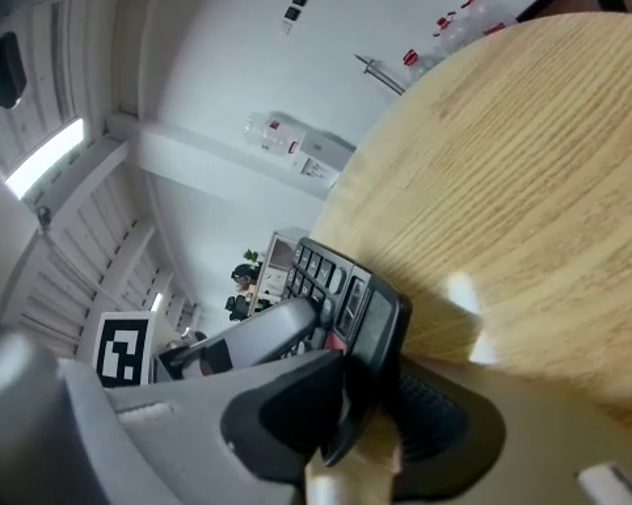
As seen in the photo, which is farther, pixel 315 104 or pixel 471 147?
pixel 315 104

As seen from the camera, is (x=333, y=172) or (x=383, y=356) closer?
(x=383, y=356)

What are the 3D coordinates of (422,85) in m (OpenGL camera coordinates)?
(0.128, 0.225, -0.191)

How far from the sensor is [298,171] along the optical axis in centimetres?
160.3

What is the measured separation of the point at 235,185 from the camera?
1.893 metres

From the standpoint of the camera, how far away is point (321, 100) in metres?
1.326

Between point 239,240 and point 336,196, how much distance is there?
2.757 meters

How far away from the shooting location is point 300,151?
1.393 meters

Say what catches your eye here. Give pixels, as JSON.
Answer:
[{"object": "calculator", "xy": [346, 299]}]

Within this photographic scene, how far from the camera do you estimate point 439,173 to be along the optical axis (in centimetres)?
12.2

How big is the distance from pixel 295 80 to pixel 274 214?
1.277m

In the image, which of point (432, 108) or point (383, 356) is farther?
point (432, 108)

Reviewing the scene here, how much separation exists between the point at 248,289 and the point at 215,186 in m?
1.381

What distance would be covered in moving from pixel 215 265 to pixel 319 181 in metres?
2.740

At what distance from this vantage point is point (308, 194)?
187.6 cm

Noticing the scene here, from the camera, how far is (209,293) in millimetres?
4611

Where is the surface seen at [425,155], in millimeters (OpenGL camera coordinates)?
(92, 87, -145)

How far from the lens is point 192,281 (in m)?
4.222
